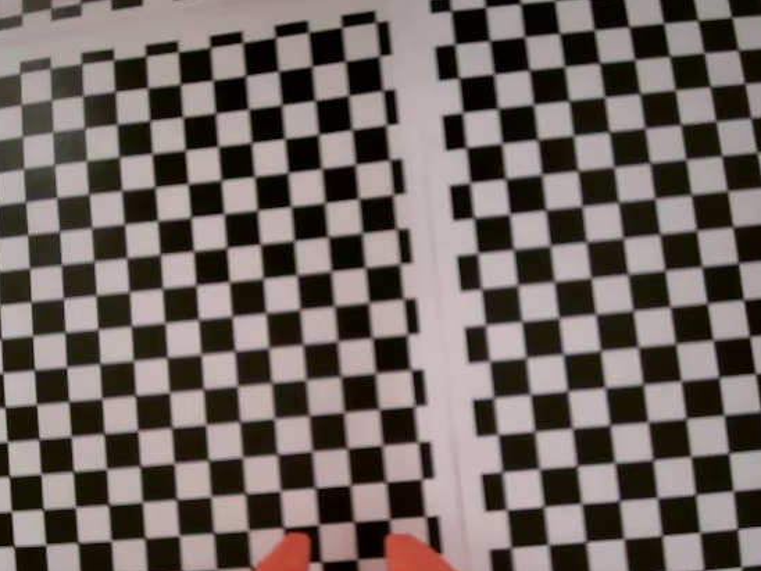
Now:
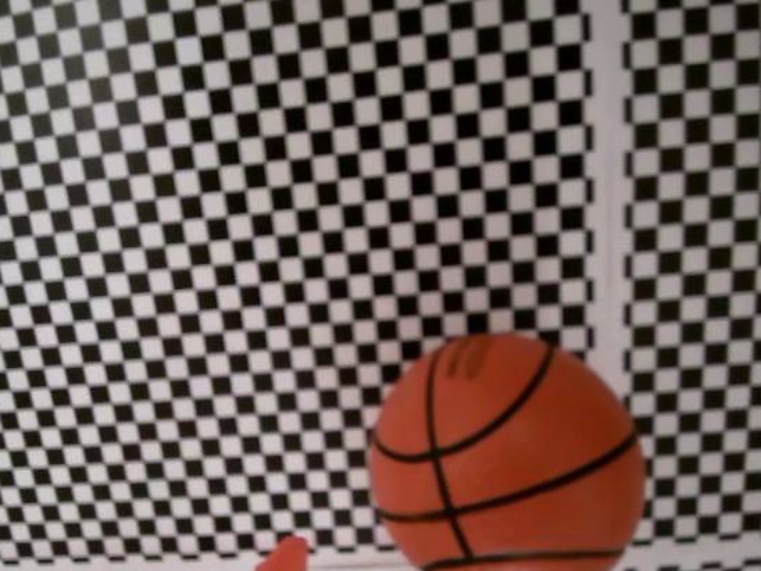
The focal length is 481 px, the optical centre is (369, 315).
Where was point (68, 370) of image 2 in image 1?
out of view
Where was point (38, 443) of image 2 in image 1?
out of view
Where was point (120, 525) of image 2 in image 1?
out of view
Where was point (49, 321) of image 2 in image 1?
out of view
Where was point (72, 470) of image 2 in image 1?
out of view
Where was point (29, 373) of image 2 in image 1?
out of view
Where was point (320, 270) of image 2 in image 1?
out of view
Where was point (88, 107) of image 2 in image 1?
out of view
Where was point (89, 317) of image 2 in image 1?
out of view
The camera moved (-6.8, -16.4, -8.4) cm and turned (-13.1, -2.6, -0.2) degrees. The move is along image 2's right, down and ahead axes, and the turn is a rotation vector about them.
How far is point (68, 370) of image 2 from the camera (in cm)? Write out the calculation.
Same point in image 1: out of view, so can't triangulate
Depth ≈ 16.1 cm
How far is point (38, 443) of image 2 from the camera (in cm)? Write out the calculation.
Same point in image 1: out of view, so can't triangulate
Depth ≈ 16.7 cm
